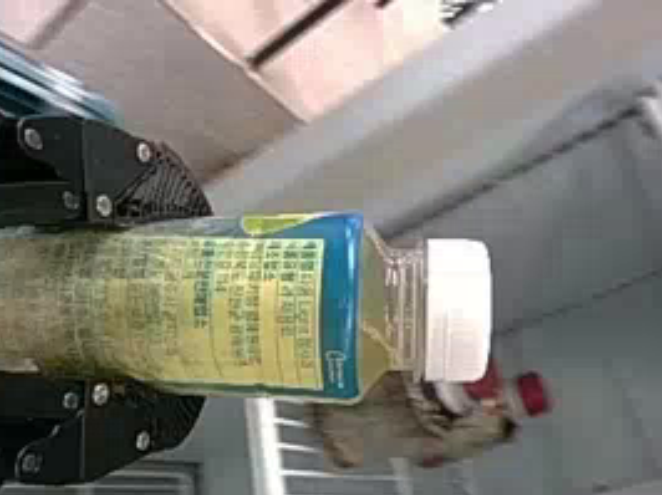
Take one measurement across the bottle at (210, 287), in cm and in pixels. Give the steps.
Physical span ≈ 4.7 cm
Endpoints: (210, 220), (210, 391)
Span in the image = 391 - 220 = 171 px
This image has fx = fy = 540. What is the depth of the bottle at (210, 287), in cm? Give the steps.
Depth = focal length × physical span / span in the image = 540 × 4.7 / 171 = 14.8 cm
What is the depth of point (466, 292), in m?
0.143
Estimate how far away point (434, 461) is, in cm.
47.8
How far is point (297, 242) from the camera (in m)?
0.142
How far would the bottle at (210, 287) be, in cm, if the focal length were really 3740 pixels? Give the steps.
Depth = focal length × physical span / span in the image = 3740 × 4.7 / 171 = 102.8 cm
